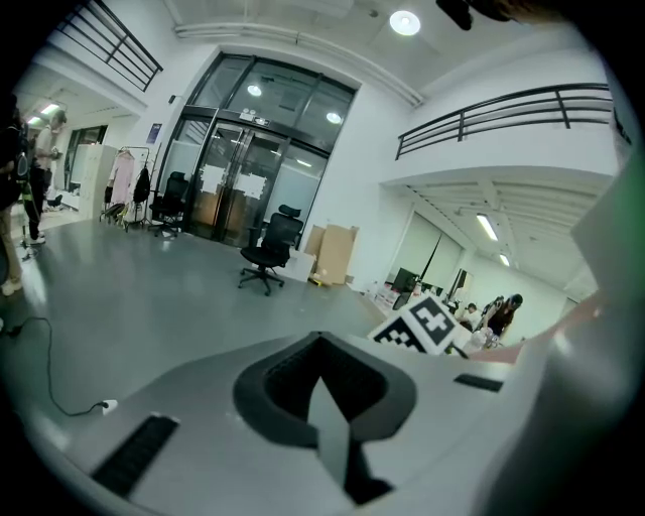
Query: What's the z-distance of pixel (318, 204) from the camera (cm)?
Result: approximately 303.4 centimetres
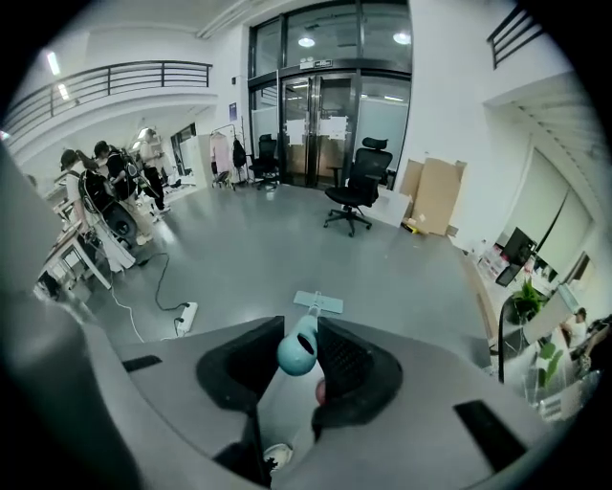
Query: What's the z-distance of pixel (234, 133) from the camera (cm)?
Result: approximately 255.4 centimetres
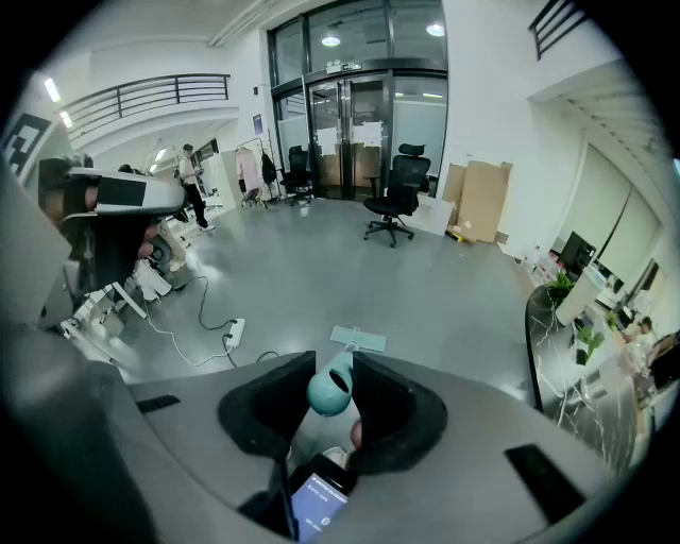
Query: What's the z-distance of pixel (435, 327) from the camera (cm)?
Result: approximately 107.7 centimetres
